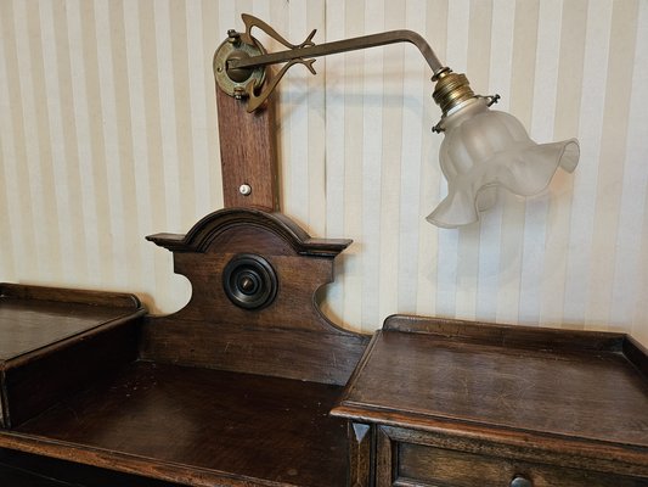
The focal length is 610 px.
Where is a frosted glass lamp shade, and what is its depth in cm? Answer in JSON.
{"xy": [492, 162], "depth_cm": 64.1}
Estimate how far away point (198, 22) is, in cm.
87.5
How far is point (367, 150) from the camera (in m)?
0.828
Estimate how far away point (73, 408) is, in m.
0.777
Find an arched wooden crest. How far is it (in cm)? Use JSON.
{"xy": [264, 325], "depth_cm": 86.1}
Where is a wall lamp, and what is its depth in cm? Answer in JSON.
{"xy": [462, 119], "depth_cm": 65.3}
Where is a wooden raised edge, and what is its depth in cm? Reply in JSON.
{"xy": [507, 334], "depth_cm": 76.1}
